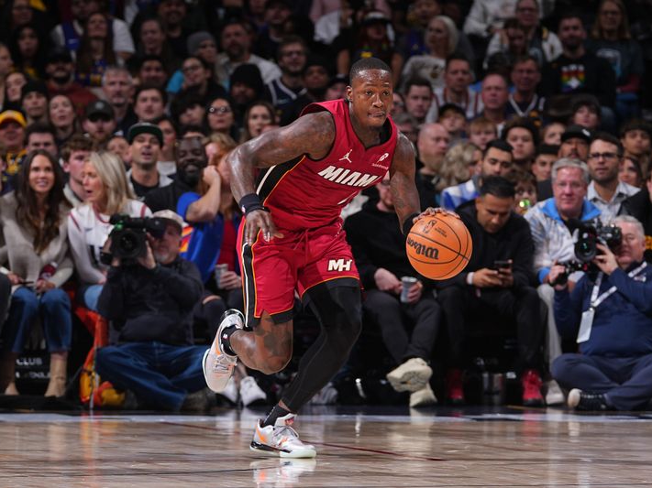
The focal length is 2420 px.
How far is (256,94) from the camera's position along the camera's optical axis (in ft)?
76.2

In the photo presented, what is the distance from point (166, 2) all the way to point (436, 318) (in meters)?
9.37

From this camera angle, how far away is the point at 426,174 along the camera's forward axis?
1994cm

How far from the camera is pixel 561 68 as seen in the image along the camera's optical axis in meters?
24.0

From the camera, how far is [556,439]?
11994mm

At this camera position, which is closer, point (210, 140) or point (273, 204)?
point (273, 204)

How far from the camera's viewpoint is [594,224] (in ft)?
54.2

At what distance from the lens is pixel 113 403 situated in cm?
1593

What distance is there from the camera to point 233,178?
10.2 m

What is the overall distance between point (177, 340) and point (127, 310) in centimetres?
40

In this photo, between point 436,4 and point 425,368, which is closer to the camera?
point 425,368

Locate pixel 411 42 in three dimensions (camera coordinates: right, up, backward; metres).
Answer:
(0.91, 2.16, -25.90)

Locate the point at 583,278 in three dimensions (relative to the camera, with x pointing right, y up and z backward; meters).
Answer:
(1.80, -0.24, -16.91)

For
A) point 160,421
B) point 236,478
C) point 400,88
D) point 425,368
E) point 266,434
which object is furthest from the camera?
point 400,88

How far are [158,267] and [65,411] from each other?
4.18ft

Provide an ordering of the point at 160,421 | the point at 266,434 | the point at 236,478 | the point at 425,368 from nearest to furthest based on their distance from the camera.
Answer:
the point at 236,478, the point at 266,434, the point at 160,421, the point at 425,368

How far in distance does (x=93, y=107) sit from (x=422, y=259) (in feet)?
34.7

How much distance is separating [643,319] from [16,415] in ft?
14.7

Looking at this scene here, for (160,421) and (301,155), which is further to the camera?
(160,421)

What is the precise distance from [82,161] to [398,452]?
8044 millimetres

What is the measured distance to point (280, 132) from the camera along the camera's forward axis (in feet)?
33.9

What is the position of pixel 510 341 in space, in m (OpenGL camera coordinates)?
(1.36, -0.72, -17.84)

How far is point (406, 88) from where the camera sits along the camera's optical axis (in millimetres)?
22837
